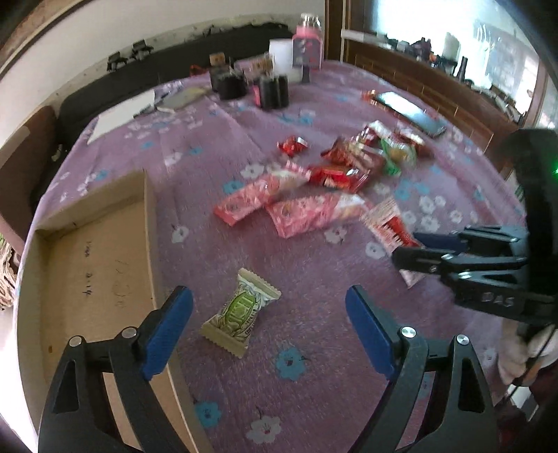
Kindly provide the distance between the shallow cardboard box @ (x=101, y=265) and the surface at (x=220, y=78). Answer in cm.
about 37.2 cm
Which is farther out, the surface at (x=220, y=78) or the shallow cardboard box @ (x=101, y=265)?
the surface at (x=220, y=78)
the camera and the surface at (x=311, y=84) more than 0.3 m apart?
yes
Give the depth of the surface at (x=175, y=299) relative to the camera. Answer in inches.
about 3.7 in
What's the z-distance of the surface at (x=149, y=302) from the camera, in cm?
about 14.7 cm
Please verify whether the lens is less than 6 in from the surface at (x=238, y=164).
no
